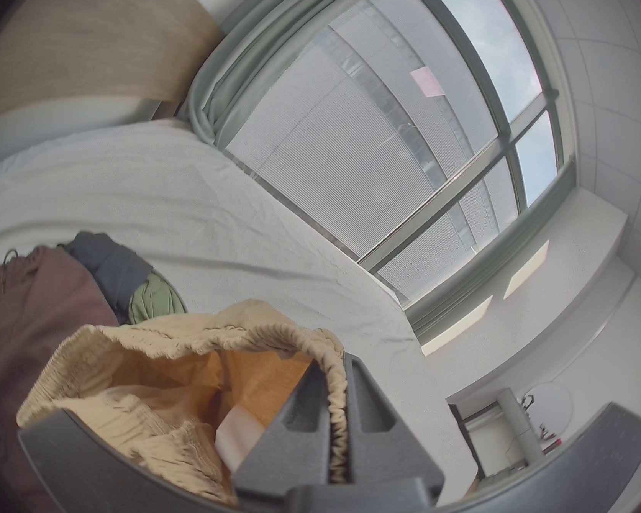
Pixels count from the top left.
How far does point (x=399, y=389) lie from the point of view of this shot? No need to be exact.
64 centimetres
Check which of point (x=304, y=160) and point (x=499, y=242) is farther from the camera.
point (x=499, y=242)
Find the real distance, not the image one, between point (x=499, y=242) and point (x=399, y=389). No need to be exact.
170 centimetres
